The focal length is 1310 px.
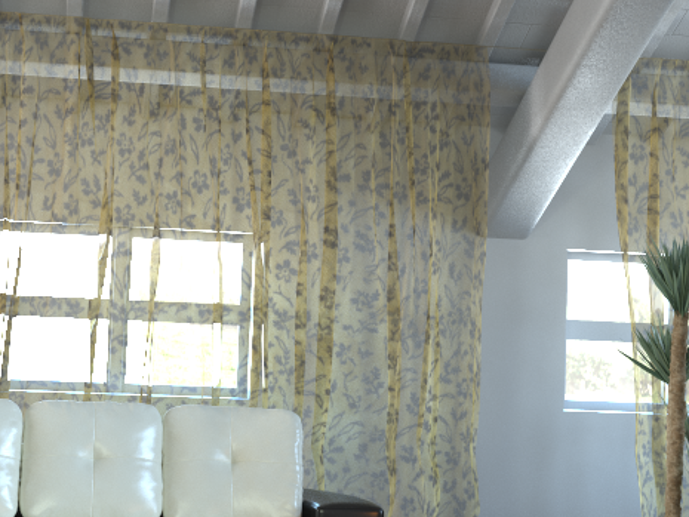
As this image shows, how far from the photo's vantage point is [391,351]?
1629cm

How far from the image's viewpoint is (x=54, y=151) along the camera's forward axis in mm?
12143

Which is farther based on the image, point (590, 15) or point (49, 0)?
point (49, 0)

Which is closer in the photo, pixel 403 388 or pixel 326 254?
pixel 403 388

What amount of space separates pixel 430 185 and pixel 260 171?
65.0 inches

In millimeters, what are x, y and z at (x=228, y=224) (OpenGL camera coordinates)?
(-1089, 322, -12323)

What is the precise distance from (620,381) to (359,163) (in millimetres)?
5096

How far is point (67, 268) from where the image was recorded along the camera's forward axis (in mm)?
12111

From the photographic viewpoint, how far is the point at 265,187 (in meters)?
16.8

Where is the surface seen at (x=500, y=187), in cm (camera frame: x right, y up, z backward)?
(85, 39, -723)

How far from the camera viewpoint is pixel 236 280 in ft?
40.1

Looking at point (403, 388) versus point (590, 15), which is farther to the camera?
point (403, 388)

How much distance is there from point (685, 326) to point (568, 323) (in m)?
2.08

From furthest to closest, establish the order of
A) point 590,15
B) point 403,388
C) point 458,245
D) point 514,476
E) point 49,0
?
point 458,245 → point 403,388 → point 514,476 → point 49,0 → point 590,15

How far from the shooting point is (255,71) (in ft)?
39.9

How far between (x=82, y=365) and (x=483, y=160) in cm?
429

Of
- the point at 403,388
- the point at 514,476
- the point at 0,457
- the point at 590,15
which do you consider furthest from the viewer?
the point at 403,388

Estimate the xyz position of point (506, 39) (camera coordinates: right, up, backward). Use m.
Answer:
(0.85, 1.16, -6.95)

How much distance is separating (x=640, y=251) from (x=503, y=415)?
5765mm

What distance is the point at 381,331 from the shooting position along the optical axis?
39.7 ft

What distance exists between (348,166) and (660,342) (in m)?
6.94

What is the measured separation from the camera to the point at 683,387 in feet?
18.9

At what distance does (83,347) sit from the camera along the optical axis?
1205 centimetres
